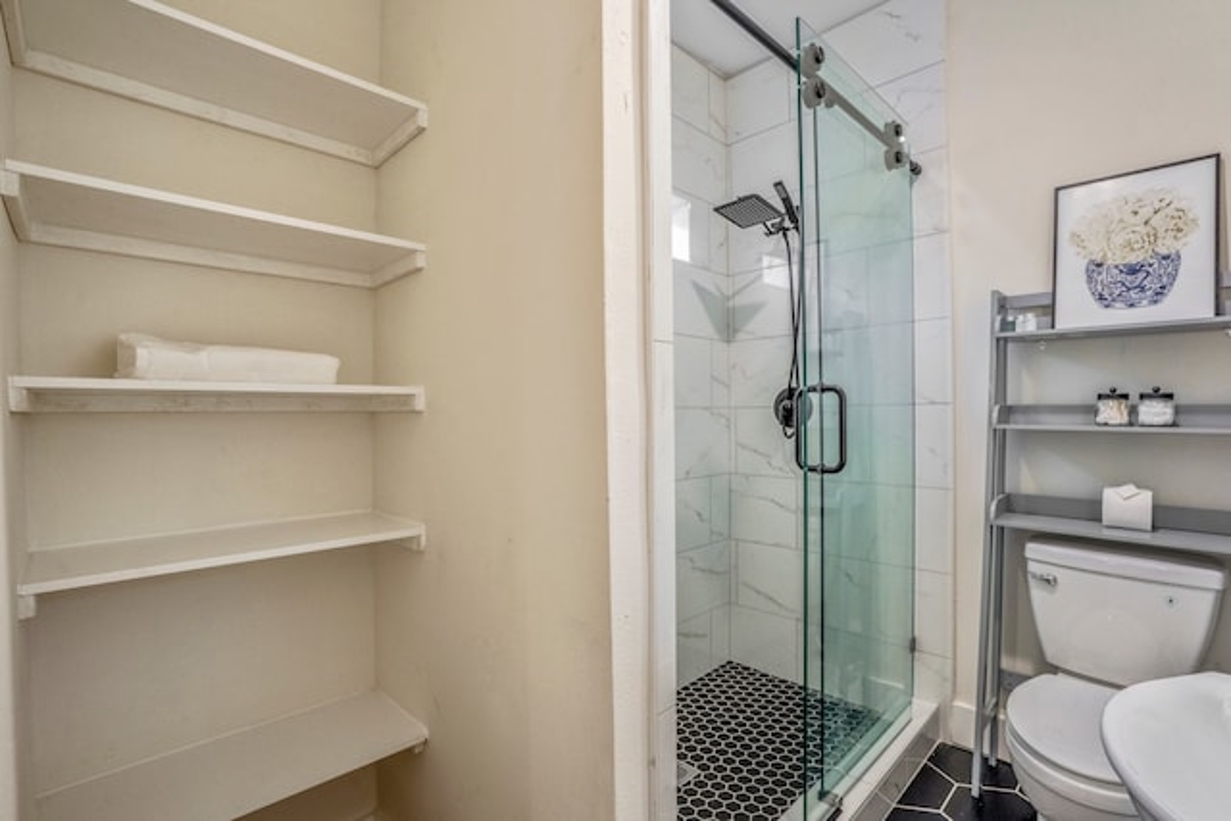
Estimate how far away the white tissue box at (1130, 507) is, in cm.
152.8
